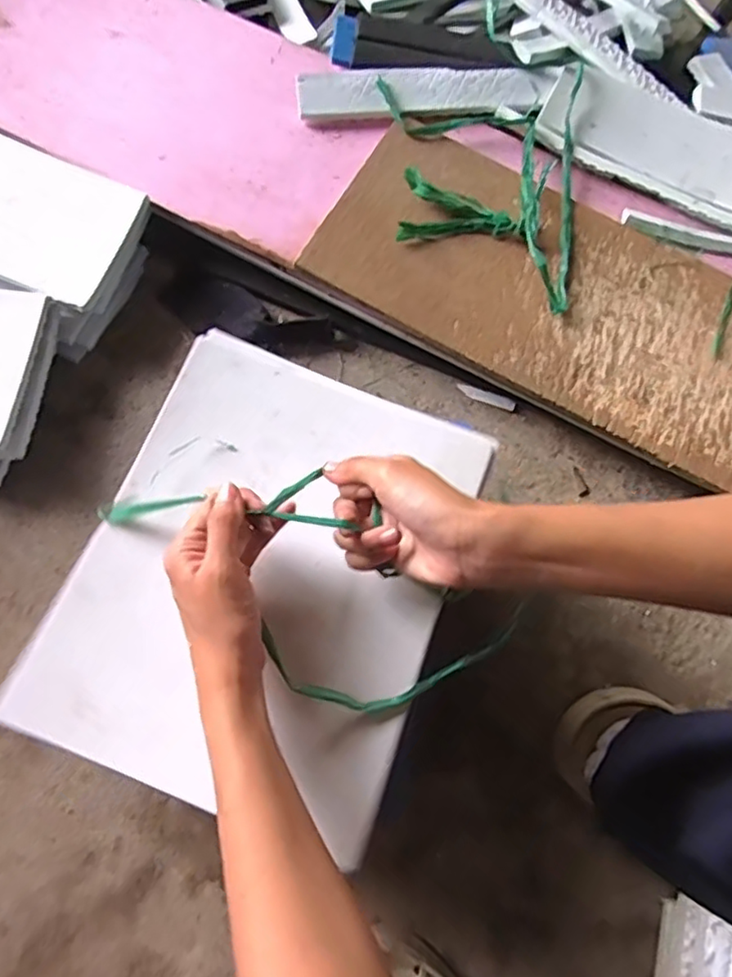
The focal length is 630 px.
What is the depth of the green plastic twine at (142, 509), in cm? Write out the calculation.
Endpoints: (122, 500), (414, 700)
Actual size ≈ 21.6 cm
Size in the image = √((414 − 122)² + (700 − 500)²) = 354 px
Distance = focal length × actual size ÷ size in the image = 630 × 21.6 ÷ 354 = 38.4 cm
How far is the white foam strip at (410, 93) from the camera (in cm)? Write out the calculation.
Endpoints: (296, 99), (552, 85)
Actual size ≈ 27.3 cm
Size in the image = √((552 − 296)² + (99 − 85)²) = 256 px
Distance = focal length × actual size ÷ size in the image = 630 × 27.3 ÷ 256 = 67.2 cm
